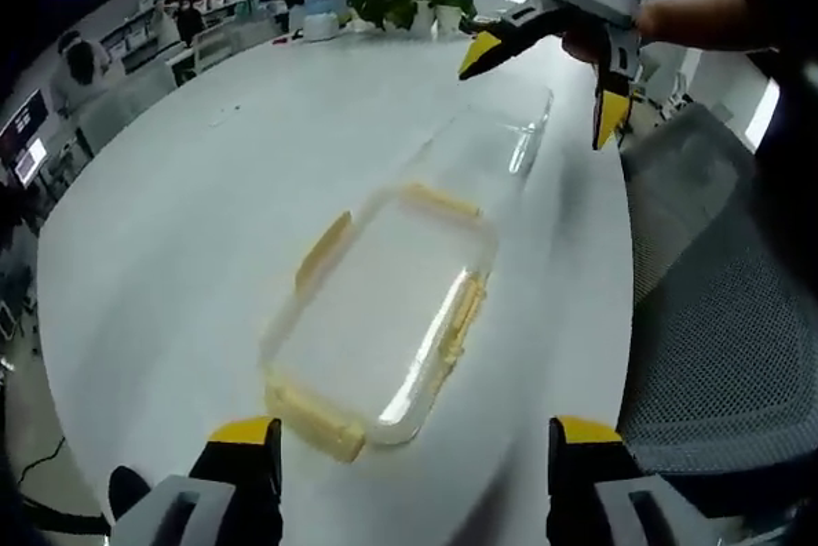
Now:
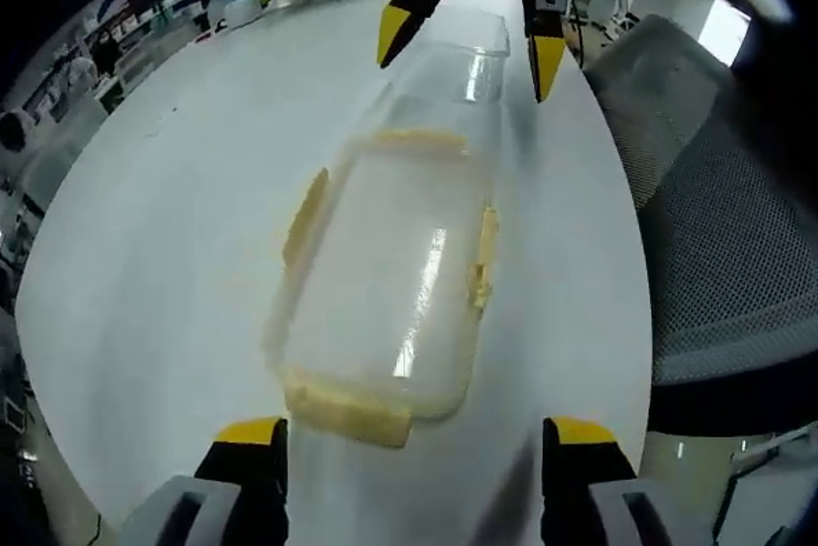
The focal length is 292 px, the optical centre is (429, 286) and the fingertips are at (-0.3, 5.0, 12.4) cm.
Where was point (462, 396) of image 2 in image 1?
[415, 432]
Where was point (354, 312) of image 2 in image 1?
[343, 339]
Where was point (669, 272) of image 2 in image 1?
[650, 364]
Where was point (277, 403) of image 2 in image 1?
[258, 397]
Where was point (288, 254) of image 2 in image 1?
[299, 279]
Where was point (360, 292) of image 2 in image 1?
[352, 325]
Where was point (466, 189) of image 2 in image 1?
[468, 255]
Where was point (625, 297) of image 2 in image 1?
[596, 380]
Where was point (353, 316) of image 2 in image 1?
[341, 342]
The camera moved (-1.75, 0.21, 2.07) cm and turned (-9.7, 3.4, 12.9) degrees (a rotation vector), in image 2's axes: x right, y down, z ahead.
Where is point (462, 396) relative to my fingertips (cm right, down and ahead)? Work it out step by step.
Match in image 1: (415, 432)
Lens distortion: small
Without the rotation = (415, 432) rotated by (9.7, -3.4, -12.9) degrees = (425, 376)
Parallax in x = 425 - 462 = -37 px
Pixels from centre = 425 - 429 = -4 px
Depth = (focal length * move right - pixels from centre * move ahead) / parallax = (292 * (-1.75) - (-4) * 2.07) / (-37) = (-511 - (-8.28)) / (-37) = -502.72 / (-37) = 13.6 cm
Right of the camera ≈ 1.6 cm
Down from the camera ≈ 5.4 cm
From the fingertips = (right, down, depth) - fingertips = (1.6, 5.4, 13.6) - (-0.3, 5.0, 12.4) = (1.9, 0.4, 1.2) cm
Between the fingers? maybe
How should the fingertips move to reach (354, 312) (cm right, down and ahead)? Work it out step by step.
Match in image 1: (343, 339)
Lens distortion: too large to triangulate
Depth ≈ 15.0 cm
Right of the camera = (x - centre x) * depth / focal length = (354 - 429) * 15.0 / 292 = -3.9 cm
Down from the camera = (y - centre y) * depth / focal length = (312 - 286) * 15.0 / 292 = 1.3 cm
From the fingertips = (right, down, depth) - fingertips = (-3.9, 1.3, 15.0) - (-0.3, 5.0, 12.4) = (-3.6, -3.7, 2.6) cm
Between the fingers? no
